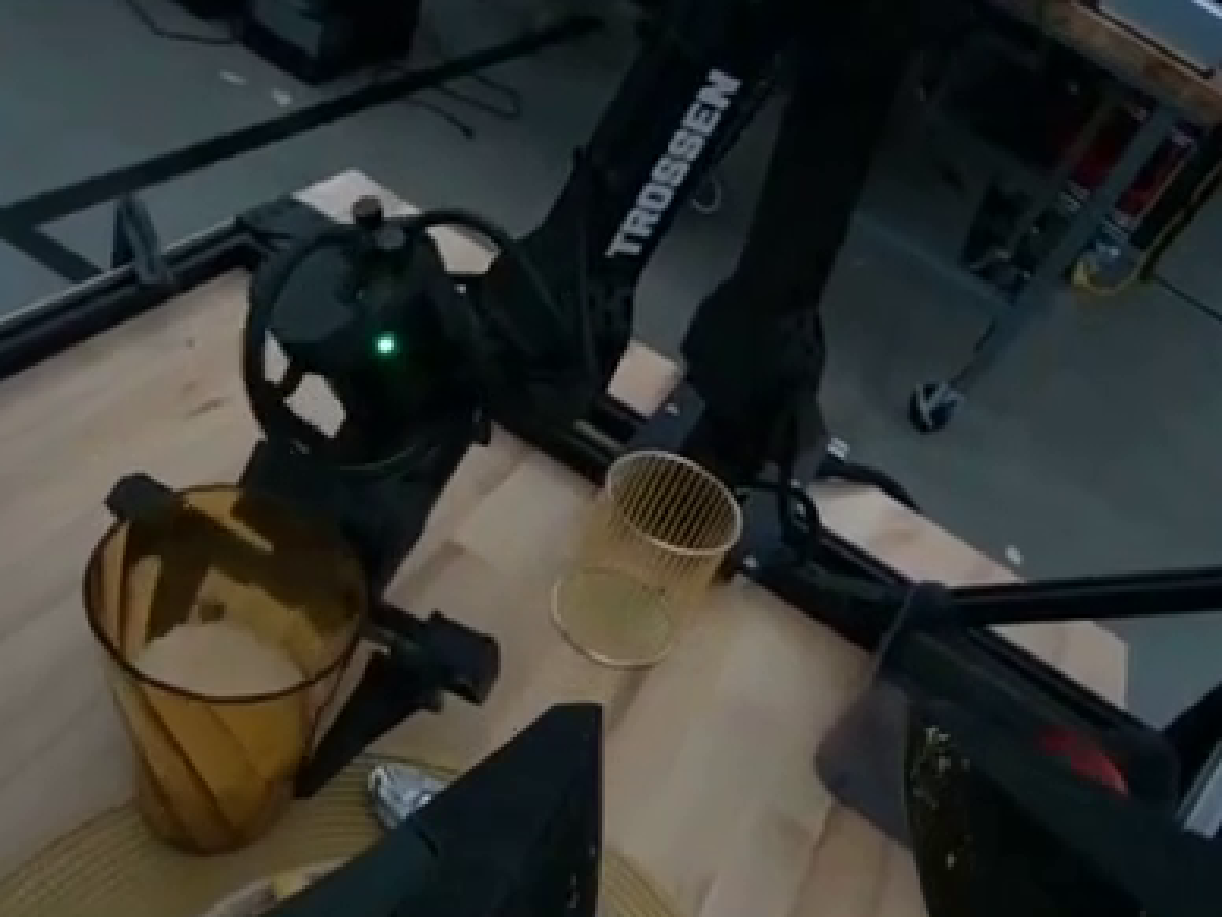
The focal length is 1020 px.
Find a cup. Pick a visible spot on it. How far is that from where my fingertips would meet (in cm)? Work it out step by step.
Where the fingertips would meet: pixel (768, 755), depth ≈ 11.0 cm
Cup: pixel (222, 581), depth ≈ 40.5 cm
Ahead = object depth - fingertip depth = 40.5 - 11.0 = 29.5 cm
Right of the fingertips ≈ -19.0 cm
Down from the fingertips ≈ -1.7 cm
Distance = √(ahead² + right² + down²) = √(29.5² + (-19.0)² + (-1.7)²) = 35.1 cm
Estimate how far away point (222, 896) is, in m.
0.431
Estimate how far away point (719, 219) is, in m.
2.981
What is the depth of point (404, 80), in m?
2.884
